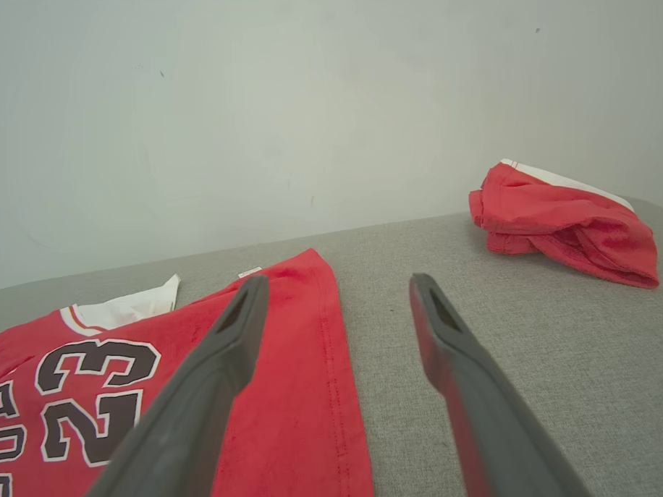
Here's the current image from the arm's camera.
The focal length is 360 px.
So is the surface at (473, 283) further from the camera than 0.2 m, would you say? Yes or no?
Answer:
Yes.
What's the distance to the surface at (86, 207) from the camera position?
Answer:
Roughly 0.646 m.
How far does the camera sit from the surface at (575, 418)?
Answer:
Roughly 0.178 m.
